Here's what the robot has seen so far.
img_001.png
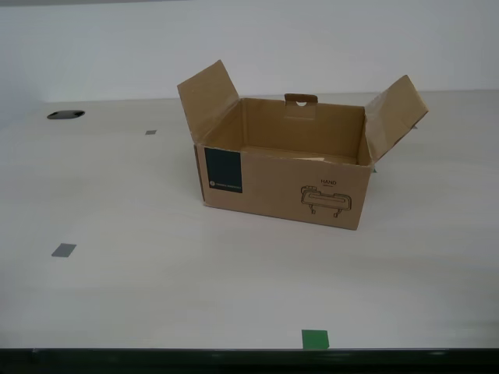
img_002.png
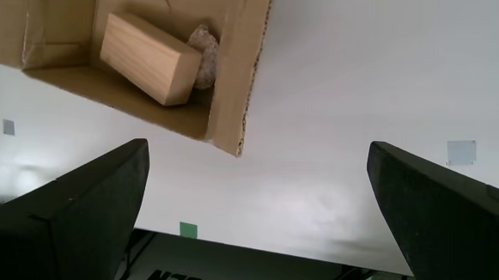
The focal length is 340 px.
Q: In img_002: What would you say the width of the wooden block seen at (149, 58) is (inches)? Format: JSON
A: {"estimate_in": 2.6}
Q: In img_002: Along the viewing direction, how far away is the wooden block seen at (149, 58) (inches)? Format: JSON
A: {"estimate_in": 13.9}
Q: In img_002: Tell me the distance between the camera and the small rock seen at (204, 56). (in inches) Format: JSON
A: {"estimate_in": 14.4}
